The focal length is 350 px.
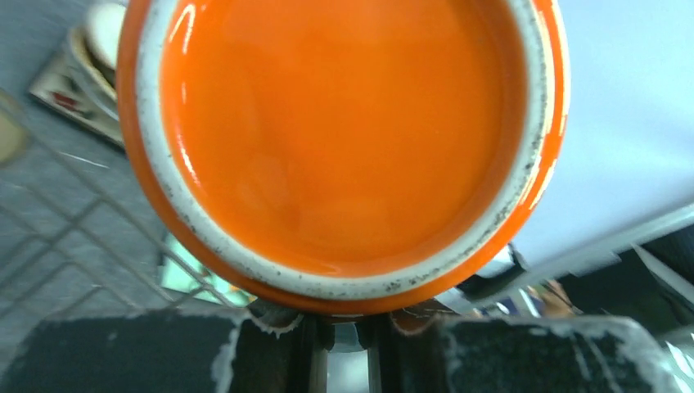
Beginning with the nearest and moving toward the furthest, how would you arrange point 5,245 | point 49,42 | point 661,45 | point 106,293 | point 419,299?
point 419,299 < point 5,245 < point 106,293 < point 661,45 < point 49,42

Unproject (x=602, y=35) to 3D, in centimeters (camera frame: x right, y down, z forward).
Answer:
(34.9, -22.6, 48.8)

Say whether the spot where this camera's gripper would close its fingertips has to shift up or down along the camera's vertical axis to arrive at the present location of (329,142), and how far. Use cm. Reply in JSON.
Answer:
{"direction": "up", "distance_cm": 3.2}

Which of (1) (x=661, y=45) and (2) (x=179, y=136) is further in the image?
(1) (x=661, y=45)

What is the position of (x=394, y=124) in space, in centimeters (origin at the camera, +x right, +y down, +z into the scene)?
(1.0, -1.8, 8.5)

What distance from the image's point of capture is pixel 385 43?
0.278ft

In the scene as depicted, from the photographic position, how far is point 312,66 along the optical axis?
8.5cm

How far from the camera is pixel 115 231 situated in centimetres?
48.3

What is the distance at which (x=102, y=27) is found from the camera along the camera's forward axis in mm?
501

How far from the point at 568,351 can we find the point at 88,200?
0.578 m

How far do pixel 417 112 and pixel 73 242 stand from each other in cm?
50.3

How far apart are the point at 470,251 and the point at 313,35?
0.205ft

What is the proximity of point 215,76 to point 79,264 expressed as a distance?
18.29 inches

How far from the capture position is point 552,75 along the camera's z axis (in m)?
0.076

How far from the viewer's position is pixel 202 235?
7.8 cm

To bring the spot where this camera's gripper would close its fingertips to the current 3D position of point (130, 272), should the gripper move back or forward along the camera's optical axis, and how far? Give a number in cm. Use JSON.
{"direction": "forward", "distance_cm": 32.3}

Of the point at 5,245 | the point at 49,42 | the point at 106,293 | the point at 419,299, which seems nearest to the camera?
the point at 419,299

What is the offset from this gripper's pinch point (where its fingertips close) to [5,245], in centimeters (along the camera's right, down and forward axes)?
(-36.6, 3.2, 22.2)

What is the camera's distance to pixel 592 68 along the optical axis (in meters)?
0.502

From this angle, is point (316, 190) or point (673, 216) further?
point (673, 216)

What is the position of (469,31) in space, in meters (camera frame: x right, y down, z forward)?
(0.028, -0.039, 0.083)

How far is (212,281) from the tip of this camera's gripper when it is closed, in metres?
0.450

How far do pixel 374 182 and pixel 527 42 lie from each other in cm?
4.5

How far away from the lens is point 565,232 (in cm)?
57.6

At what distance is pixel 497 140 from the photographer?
3.29 inches

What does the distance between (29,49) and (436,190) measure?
682mm

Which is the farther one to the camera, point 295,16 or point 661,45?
point 661,45
